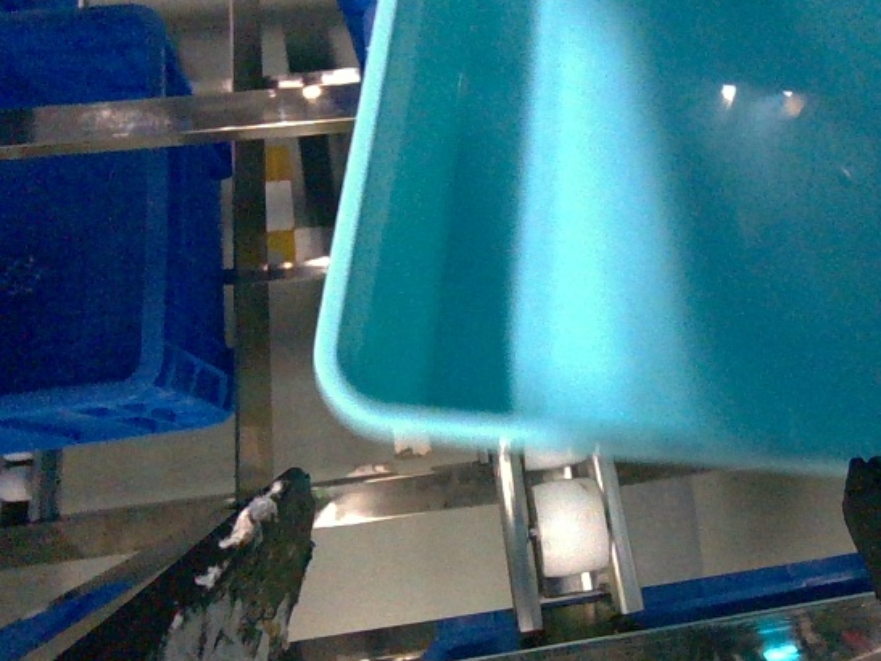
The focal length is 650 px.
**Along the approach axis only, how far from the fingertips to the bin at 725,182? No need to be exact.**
166 mm

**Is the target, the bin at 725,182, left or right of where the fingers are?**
right

